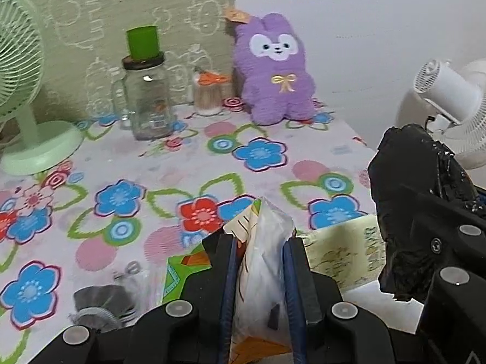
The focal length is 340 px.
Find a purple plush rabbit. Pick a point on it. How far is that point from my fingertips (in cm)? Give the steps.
Where the fingertips would meet: pixel (256, 246), depth ~ 13.1 cm
Purple plush rabbit: pixel (270, 54), depth ~ 57.6 cm
Ahead = object depth - fingertip depth = 57.6 - 13.1 = 44.5 cm
Right of the fingertips ~ 2.3 cm
Down from the fingertips ~ -22.1 cm
Total distance = sqrt(ahead**2 + right**2 + down**2) = sqrt(44.5**2 + 2.3**2 + (-22.1)**2) = 49.7 cm
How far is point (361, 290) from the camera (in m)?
0.281
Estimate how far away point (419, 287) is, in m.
0.120
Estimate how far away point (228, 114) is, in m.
0.632
